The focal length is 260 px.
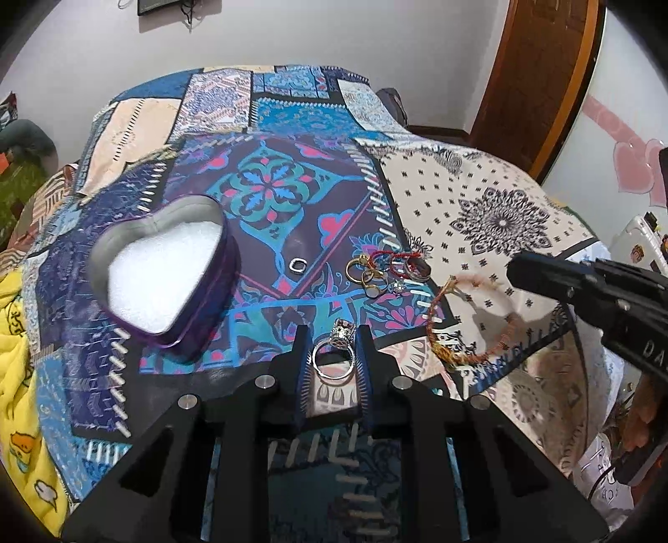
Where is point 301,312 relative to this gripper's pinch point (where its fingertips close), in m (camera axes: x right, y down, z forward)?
(-0.019, -0.010, 0.017)

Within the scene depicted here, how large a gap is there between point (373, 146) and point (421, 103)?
1731mm

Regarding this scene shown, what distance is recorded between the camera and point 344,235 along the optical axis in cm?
19.0

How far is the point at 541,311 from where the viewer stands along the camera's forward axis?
148 millimetres

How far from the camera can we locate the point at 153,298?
0.351ft

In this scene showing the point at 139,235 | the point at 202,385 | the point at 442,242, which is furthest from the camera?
the point at 442,242

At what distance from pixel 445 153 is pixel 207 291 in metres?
0.316

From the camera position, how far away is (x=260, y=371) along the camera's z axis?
11.9 centimetres

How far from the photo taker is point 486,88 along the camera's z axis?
1.363 m

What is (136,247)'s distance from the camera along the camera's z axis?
0.131 metres

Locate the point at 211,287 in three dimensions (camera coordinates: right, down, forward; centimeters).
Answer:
(-6.2, 0.9, 11.8)

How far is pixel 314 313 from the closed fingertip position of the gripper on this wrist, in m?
0.024

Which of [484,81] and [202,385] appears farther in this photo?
[484,81]

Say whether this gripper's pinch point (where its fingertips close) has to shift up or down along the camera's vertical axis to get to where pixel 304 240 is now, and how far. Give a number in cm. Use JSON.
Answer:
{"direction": "up", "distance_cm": 5.5}

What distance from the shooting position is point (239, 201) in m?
0.187

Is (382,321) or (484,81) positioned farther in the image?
(484,81)

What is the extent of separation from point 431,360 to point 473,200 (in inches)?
7.52

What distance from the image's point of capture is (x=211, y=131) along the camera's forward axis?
387mm

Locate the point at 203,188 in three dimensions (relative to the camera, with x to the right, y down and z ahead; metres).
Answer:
(-0.110, -0.067, 0.187)

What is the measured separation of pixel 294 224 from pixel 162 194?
12.3 cm

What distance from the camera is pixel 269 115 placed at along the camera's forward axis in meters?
0.457

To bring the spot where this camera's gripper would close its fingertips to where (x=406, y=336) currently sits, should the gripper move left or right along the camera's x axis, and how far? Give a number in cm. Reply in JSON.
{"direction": "right", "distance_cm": 4.3}

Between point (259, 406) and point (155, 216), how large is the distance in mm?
145

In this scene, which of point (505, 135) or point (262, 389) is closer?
point (262, 389)

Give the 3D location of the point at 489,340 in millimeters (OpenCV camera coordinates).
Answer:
(111, 51, 155)

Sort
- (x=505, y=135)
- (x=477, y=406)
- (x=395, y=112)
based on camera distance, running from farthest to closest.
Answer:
(x=505, y=135)
(x=395, y=112)
(x=477, y=406)
